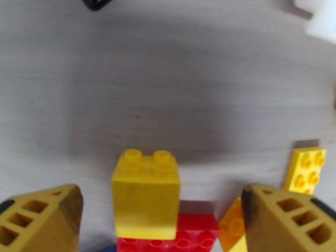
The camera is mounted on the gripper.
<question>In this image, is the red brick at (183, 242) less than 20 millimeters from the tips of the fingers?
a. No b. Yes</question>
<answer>a. No</answer>
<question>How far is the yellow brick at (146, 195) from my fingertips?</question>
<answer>1.0 centimeters</answer>
